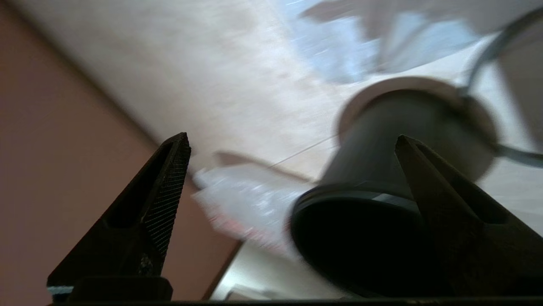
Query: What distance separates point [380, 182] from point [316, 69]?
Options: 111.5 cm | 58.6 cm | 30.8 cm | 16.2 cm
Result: 30.8 cm
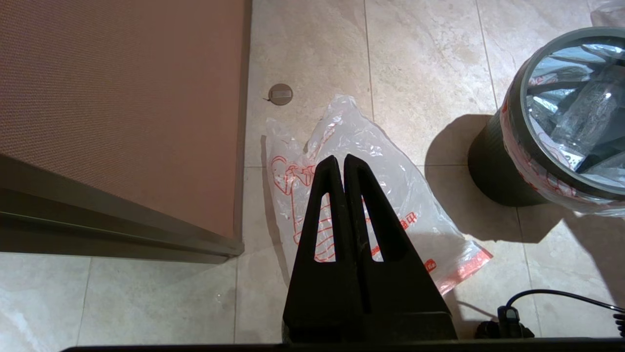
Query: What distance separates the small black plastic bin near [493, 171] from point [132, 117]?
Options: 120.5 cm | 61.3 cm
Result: 61.3 cm
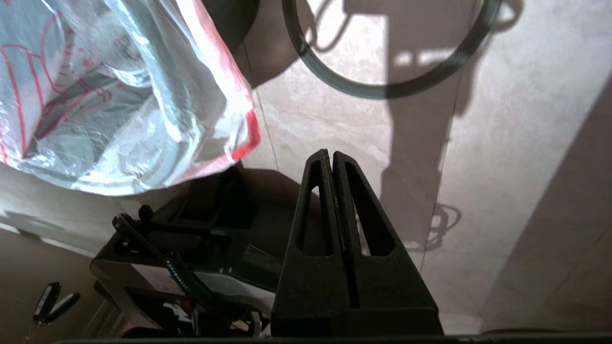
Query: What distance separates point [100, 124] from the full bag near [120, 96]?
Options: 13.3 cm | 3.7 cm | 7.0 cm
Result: 3.7 cm
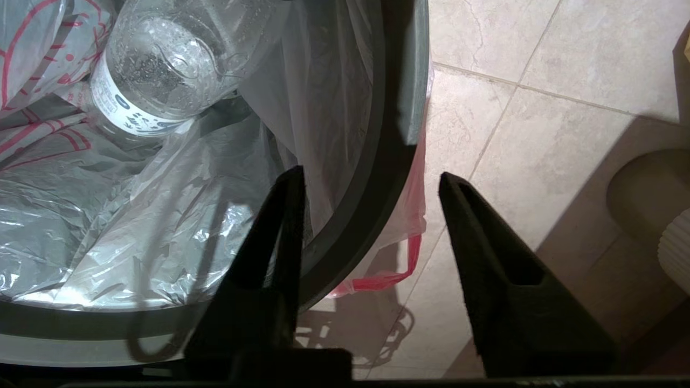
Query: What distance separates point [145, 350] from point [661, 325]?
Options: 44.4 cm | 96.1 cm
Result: 96.1 cm
